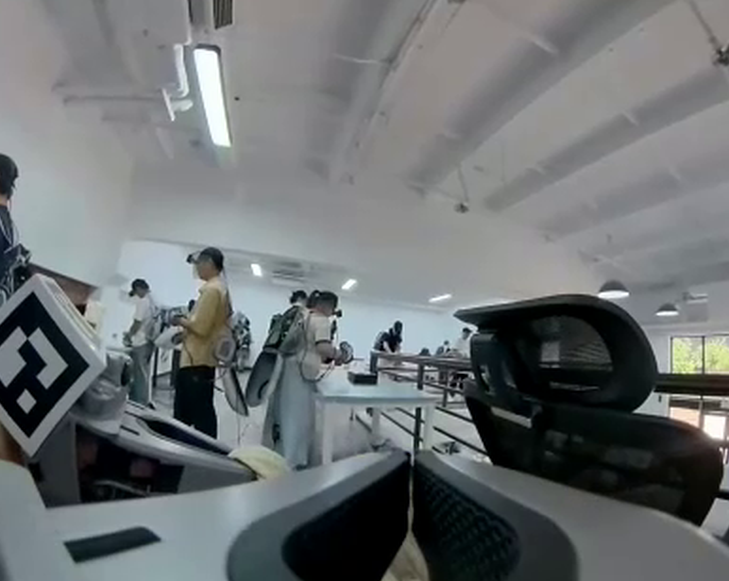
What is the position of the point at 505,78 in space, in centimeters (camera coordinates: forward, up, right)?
(222.3, 210.7, 126.5)

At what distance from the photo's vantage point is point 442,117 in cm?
288.2

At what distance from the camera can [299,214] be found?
4.17 meters

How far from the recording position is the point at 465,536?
0.199ft

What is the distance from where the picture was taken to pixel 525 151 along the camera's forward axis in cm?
307.6

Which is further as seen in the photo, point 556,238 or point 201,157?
point 556,238

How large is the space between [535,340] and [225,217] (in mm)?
4416

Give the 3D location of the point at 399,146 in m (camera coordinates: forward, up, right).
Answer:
(3.441, 1.844, 0.397)

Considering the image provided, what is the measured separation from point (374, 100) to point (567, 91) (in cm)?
195.8

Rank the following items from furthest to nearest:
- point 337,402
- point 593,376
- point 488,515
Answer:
point 337,402 > point 593,376 > point 488,515

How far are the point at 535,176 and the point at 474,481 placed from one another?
4.41m

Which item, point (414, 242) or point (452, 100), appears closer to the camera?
point (452, 100)

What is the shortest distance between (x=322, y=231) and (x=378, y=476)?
4316 millimetres

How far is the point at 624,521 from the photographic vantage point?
3.4 cm

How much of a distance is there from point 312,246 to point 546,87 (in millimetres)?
3495

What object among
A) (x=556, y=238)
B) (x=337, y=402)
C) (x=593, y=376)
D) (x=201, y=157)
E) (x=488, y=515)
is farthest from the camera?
(x=556, y=238)

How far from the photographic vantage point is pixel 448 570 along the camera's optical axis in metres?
0.07

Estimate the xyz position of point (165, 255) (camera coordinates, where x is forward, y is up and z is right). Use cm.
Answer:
(412.0, 56.6, -308.8)

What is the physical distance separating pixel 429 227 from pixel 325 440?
3.65 metres

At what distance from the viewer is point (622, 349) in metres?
0.24

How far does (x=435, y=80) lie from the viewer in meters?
2.43

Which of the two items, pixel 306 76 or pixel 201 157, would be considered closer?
pixel 306 76

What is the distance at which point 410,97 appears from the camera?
2.69m
